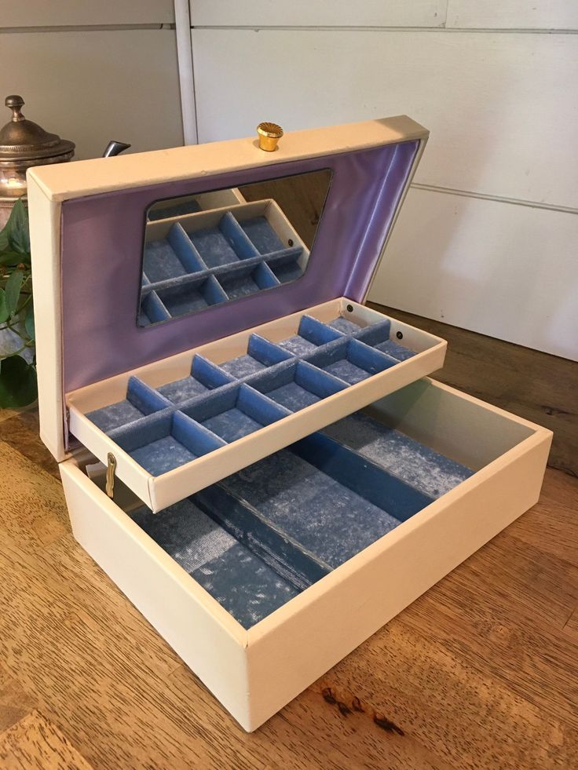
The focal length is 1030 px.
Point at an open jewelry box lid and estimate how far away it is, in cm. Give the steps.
Pixel: (112, 245)
Edge pixels: (37, 311), (426, 138)
Size in pixels = √((426 − 37)² + (311 − 138)²) = 426 px
Actual size ≈ 27.5 cm
Distance = focal length × actual size / size in pixels = 1030 × 27.5 / 426 = 66.5 cm
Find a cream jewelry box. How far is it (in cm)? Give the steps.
Pixel: (259, 399)
Edge pixels: (170, 150), (349, 649)
Size in pixels = √((349 − 170)² + (649 − 150)²) = 530 px
Actual size ≈ 35.7 cm
Distance = focal length × actual size / size in pixels = 1030 × 35.7 / 530 = 69.4 cm
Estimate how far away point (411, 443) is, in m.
0.796
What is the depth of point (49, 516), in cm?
73.2
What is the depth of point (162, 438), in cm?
67.0
